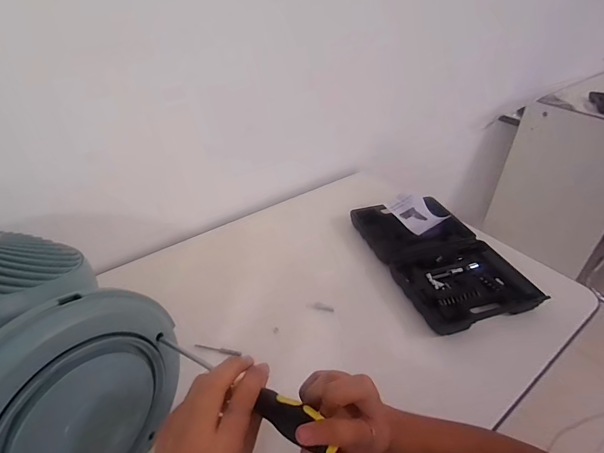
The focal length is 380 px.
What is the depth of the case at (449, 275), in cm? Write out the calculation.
Endpoints: (350, 212), (548, 298)
Actual span ≈ 41.7 cm
Span in the image = √((548 - 350)² + (298 - 212)²) = 216 px
Depth = focal length × actual span / span in the image = 380 × 41.7 / 216 = 73.4 cm
